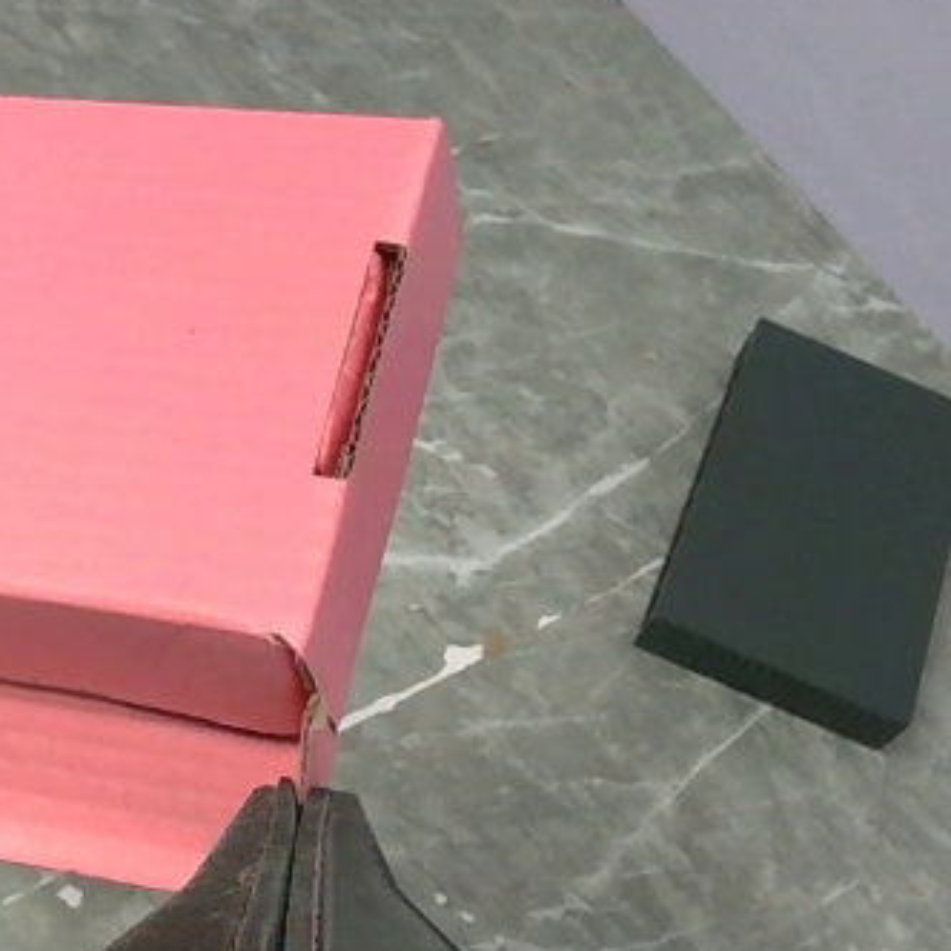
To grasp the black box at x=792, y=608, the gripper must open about 0.100 m.
